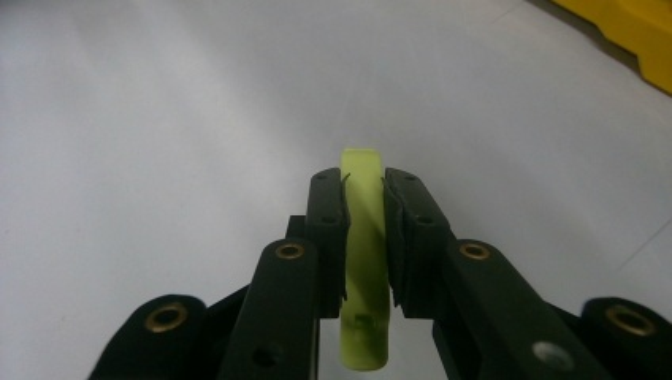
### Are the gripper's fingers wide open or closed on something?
The gripper is closed on a narrow object held between its fingers.

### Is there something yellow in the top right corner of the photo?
Yes, there is.

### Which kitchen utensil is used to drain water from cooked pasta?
A colander

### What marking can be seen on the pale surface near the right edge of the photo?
There is a thin, dark straight line on the surface.

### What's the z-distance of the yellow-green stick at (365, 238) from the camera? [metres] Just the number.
0.091

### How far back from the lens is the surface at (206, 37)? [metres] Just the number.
0.201

